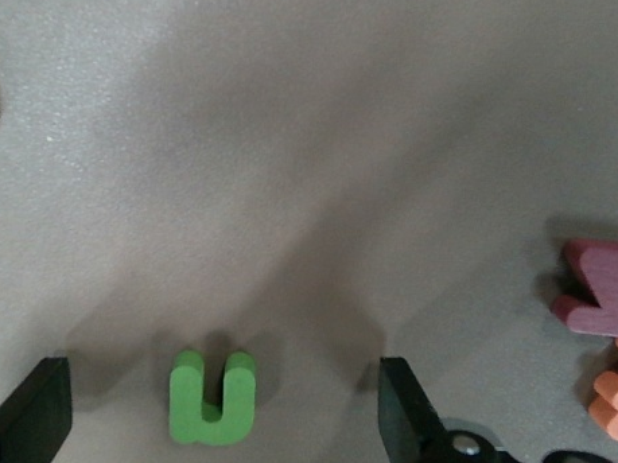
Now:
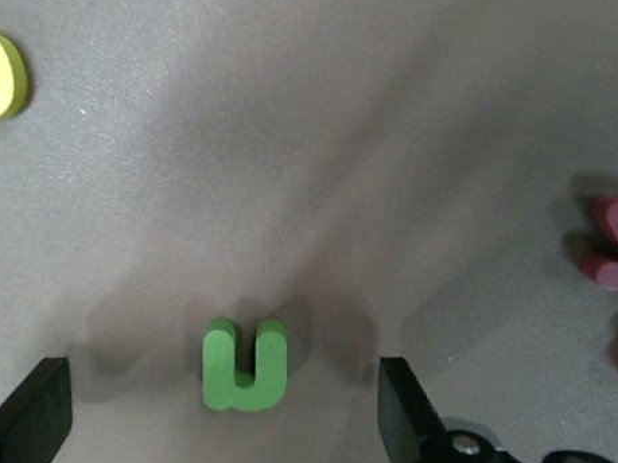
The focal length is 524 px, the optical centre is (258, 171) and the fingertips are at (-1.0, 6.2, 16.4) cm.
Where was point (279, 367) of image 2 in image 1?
[246, 404]
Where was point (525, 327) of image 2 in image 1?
[494, 365]
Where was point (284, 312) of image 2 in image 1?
[253, 346]
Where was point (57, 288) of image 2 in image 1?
[21, 317]
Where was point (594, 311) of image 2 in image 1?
[562, 351]
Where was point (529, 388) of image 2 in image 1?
[496, 423]
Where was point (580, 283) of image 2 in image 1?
[550, 323]
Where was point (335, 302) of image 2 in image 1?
[309, 328]
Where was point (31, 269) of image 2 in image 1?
out of view
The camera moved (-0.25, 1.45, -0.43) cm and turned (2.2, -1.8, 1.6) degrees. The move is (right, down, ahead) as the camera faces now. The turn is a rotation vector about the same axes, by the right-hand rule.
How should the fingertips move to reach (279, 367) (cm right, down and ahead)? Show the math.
Match in image 1: (246, 404)
Lens distortion: small
Without the rotation = (246, 404) rotated by (-2.2, 1.8, -1.6) degrees = (269, 429)
Shift in y = 429 - 367 = 62 px
Pixels from centre = 429 - 171 = 258 px
Depth = (focal length * move down - pixels from centre * move ahead) / shift = (524 * 1.45 - 258 * (-0.43)) / 62 = (759.8 - (-110.94)) / 62 = 870.74 / 62 = 14.0 cm
Right of the camera = (x - centre x) * depth / focal length = (279 - 258) * 14.0 / 524 = 0.6 cm
Down from the camera = (y - centre y) * depth / focal length = (367 - 171) * 14.0 / 524 = 5.2 cm
From the fingertips = (right, down, depth) - fingertips = (0.6, 5.2, 14.0) - (-1.0, 6.2, 16.4) = (1.6, -1.0, -2.4) cm
Would the fingertips close on that exact spot? maybe
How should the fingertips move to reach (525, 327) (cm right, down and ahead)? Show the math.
Match in image 1: (494, 365)
Lens distortion: small
Without the rotation = (494, 365) rotated by (-2.2, 1.8, -1.6) degrees = (524, 384)
Shift in y = 384 - 327 = 57 px
Pixels from centre = 384 - 171 = 213 px
Depth = (focal length * move down - pixels from centre * move ahead) / shift = (524 * 1.45 - 213 * (-0.43)) / 57 = (759.8 - (-91.59)) / 57 = 851.39 / 57 = 14.9 cm
Right of the camera = (x - centre x) * depth / focal length = (525 - 258) * 14.9 / 524 = 7.6 cm
Down from the camera = (y - centre y) * depth / focal length = (327 - 171) * 14.9 / 524 = 4.4 cm
From the fingertips = (right, down, depth) - fingertips = (7.6, 4.4, 14.9) - (-1.0, 6.2, 16.4) = (8.6, -1.8, -1.5) cm
Would the fingertips close on that exact spot? no
